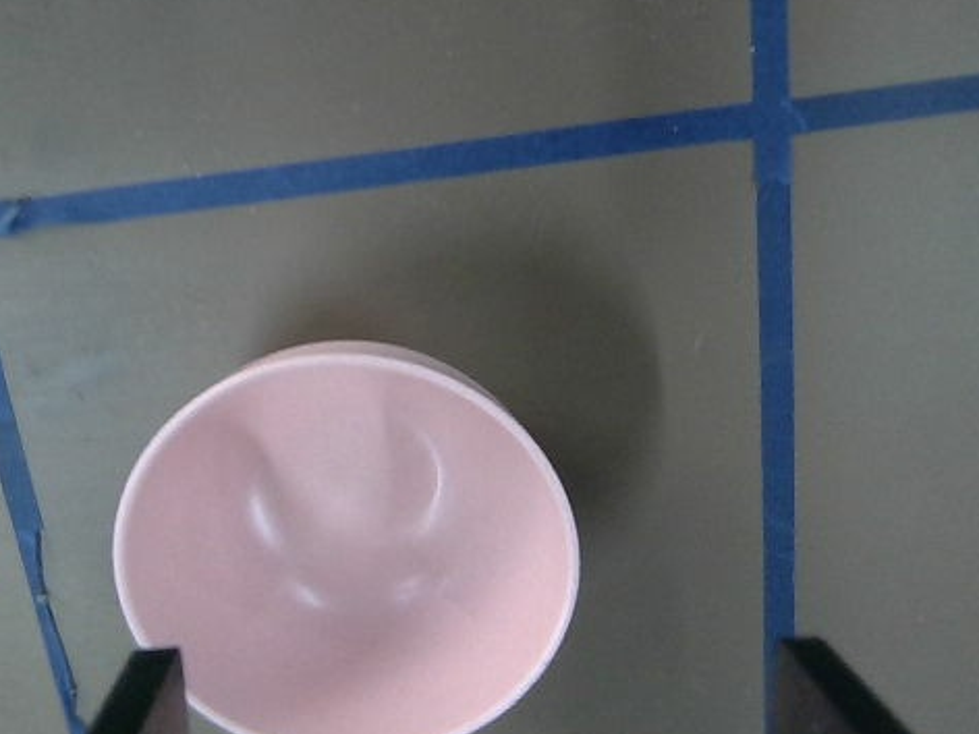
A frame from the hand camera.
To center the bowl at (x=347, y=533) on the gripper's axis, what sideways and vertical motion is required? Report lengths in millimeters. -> 30 millimeters left / 23 millimeters down
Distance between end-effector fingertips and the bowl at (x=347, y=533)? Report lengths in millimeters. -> ~142 millimeters
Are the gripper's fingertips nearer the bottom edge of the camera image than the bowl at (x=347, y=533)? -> yes
